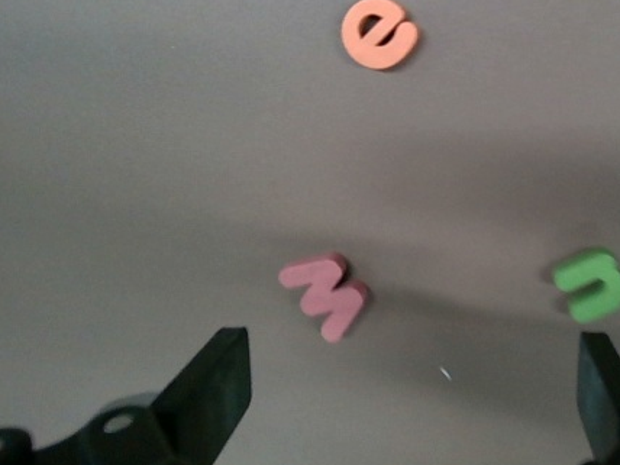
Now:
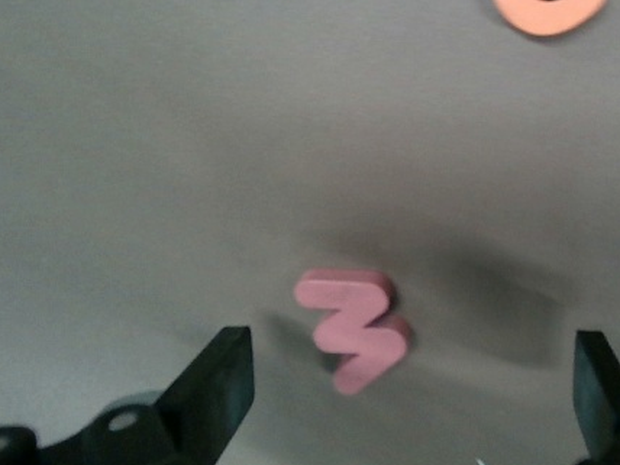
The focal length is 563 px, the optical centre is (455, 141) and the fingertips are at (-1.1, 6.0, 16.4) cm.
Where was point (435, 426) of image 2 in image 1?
[403, 350]
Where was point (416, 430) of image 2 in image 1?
[390, 356]
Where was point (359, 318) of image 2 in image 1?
[326, 285]
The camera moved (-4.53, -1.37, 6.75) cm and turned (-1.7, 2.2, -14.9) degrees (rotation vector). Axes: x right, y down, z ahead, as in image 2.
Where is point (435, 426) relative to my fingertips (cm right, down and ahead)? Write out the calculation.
Same point in image 1: (403, 350)
Lens distortion: small
Corrected for the turn = (403, 350) rotated by (1.7, -2.2, 14.9) degrees = (332, 310)
Parallax in y = 310 - 426 = -116 px
Pixels from centre = 310 - 141 = 169 px
Depth = (focal length * move down - pixels from centre * move ahead) / parallax = (563 * (-1.37) - 169 * 6.75) / (-116) = (-771.31 - 1140.75) / (-116) = -1912.06 / (-116) = 16.5 cm
Right of the camera = (x - centre x) * depth / focal length = (435 - 455) * 16.5 / 563 = -0.6 cm
Down from the camera = (y - centre y) * depth / focal length = (426 - 141) * 16.5 / 563 = 8.4 cm
Offset = (right, down, depth) - fingertips = (-0.6, 8.4, 16.5) - (-1.1, 6.0, 16.4) = (0.5, 2.4, 0.1) cm
Between the fingers? no
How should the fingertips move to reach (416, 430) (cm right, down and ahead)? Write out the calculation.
Same point in image 1: (390, 356)
Lens distortion: small
Corrected for the turn = (390, 356) rotated by (1.7, -2.2, 14.9) degrees = (318, 312)
Parallax in y = 312 - 430 = -118 px
Pixels from centre = 312 - 141 = 171 px
Depth = (focal length * move down - pixels from centre * move ahead) / parallax = (563 * (-1.37) - 171 * 6.75) / (-118) = (-771.31 - 1154.25) / (-118) = -1925.56 / (-118) = 16.3 cm
Right of the camera = (x - centre x) * depth / focal length = (416 - 455) * 16.3 / 563 = -1.1 cm
Down from the camera = (y - centre y) * depth / focal length = (430 - 141) * 16.3 / 563 = 8.4 cm
Offset = (right, down, depth) - fingertips = (-1.1, 8.4, 16.3) - (-1.1, 6.0, 16.4) = (0.0, 2.4, -0.1) cm
Between the fingers? no
